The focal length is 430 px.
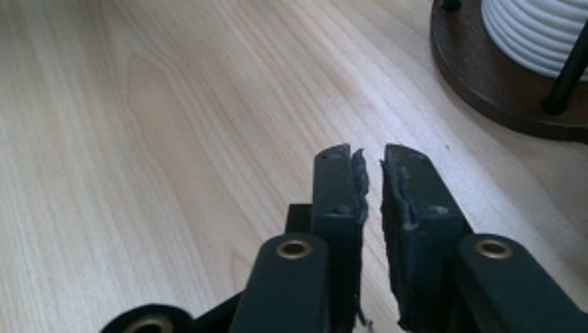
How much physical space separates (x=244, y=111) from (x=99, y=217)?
0.252 ft

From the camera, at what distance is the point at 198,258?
173mm

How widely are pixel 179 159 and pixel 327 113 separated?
0.227 feet

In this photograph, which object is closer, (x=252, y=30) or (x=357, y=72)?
(x=357, y=72)

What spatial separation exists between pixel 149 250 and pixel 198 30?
116 mm

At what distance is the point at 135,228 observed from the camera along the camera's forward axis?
0.611 ft

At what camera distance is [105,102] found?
0.730 ft

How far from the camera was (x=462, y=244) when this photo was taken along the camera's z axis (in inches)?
2.65

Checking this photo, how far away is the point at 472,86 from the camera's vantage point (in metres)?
0.16

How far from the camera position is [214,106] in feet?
0.67

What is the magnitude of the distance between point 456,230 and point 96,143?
0.613ft

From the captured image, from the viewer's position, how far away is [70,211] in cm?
19.8

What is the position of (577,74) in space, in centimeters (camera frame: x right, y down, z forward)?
(9.2, -3.0, 13.0)

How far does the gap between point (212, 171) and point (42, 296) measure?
84 mm

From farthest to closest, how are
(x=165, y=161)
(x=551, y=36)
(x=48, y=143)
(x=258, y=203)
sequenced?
(x=48, y=143), (x=165, y=161), (x=258, y=203), (x=551, y=36)

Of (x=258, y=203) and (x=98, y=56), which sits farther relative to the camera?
(x=98, y=56)

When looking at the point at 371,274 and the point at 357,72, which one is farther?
the point at 357,72

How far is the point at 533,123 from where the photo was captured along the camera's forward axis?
6.02 inches

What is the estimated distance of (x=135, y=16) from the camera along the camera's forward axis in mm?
246

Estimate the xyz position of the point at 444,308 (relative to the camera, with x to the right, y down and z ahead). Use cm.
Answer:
(2.6, 2.5, 7.3)

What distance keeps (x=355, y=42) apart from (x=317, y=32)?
0.067 ft

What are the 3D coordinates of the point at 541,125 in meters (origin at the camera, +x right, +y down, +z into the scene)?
(0.092, -0.015, 0.152)

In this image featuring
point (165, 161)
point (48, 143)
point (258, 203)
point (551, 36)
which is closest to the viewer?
point (551, 36)
